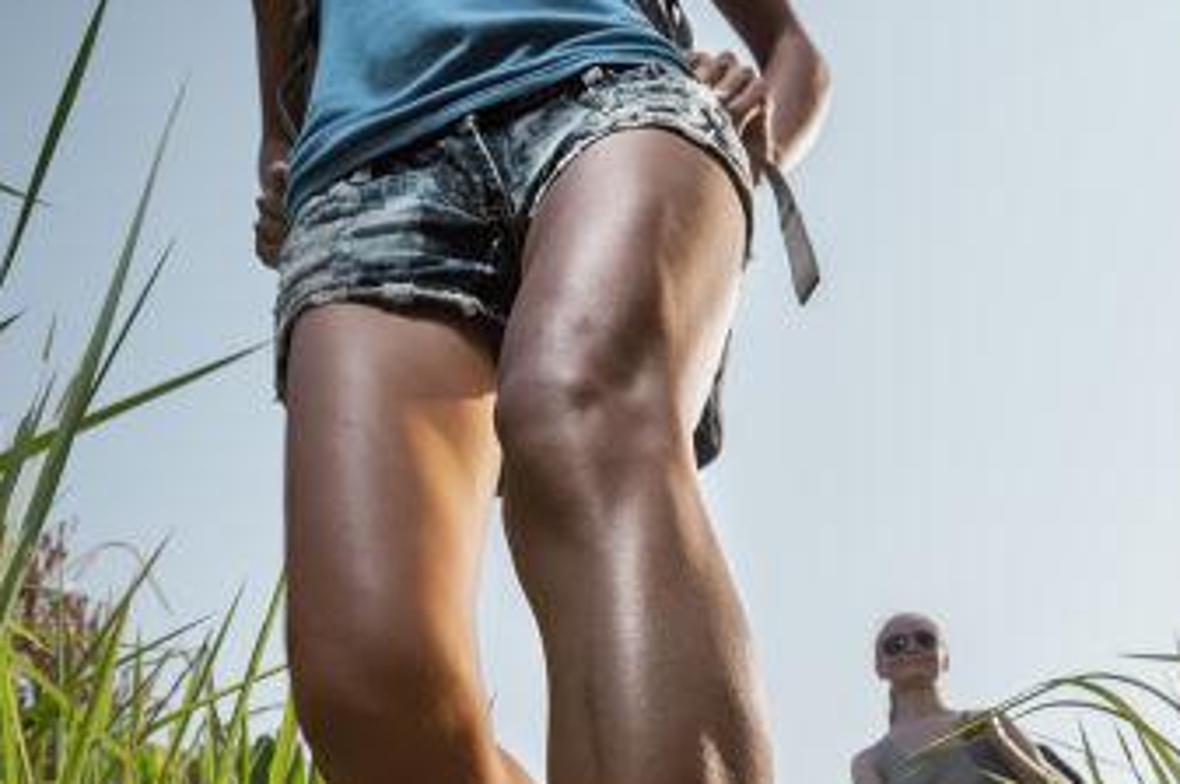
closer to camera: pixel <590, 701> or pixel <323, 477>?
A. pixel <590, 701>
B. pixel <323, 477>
A.
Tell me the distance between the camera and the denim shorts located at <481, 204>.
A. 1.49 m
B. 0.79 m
A.
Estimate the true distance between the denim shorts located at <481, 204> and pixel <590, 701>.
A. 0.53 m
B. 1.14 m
A.
